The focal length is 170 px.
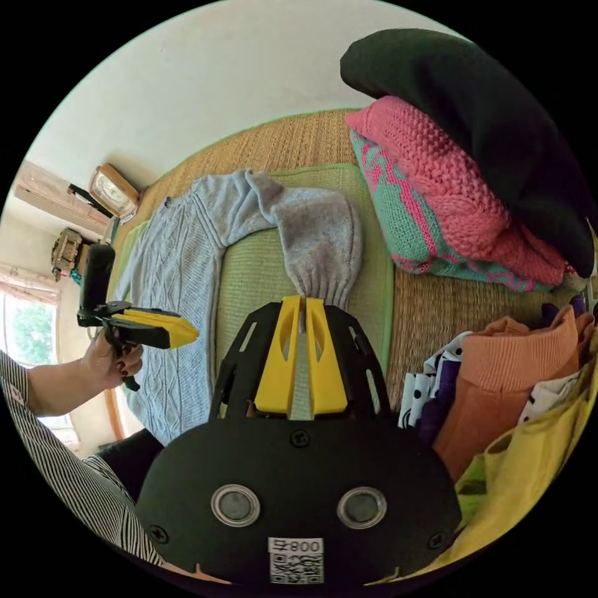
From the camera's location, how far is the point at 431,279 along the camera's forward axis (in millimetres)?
196

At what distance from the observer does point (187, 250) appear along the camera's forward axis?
12.79 inches

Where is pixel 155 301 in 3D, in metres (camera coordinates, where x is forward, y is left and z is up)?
(0.359, 0.375, 0.009)

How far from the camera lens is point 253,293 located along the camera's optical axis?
267mm

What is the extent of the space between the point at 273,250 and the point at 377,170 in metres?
0.190

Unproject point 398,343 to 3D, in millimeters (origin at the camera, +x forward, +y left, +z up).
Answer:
(199, -124, -50)

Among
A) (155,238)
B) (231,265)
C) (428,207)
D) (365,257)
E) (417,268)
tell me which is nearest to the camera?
(428,207)

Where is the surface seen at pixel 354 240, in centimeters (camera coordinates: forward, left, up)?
(19.9, -6.5, 7.8)

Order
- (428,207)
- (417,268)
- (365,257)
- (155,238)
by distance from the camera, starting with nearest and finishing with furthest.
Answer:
(428,207)
(417,268)
(365,257)
(155,238)

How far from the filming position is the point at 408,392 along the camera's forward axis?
172 mm

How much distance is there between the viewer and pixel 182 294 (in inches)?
12.80

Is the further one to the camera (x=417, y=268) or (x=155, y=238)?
(x=155, y=238)

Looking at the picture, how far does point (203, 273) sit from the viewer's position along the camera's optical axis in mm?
303

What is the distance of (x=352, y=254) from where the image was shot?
19.5cm

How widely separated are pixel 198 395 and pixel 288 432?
32.6cm

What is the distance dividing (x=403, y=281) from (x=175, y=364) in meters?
0.446

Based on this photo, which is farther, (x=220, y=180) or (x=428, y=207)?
(x=220, y=180)

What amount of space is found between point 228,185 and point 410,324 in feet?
1.418

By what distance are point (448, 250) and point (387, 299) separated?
0.325 ft

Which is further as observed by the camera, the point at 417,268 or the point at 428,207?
the point at 417,268

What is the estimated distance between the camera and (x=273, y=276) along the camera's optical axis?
26.2 cm

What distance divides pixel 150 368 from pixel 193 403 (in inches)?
7.71

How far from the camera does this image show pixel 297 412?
0.221 m
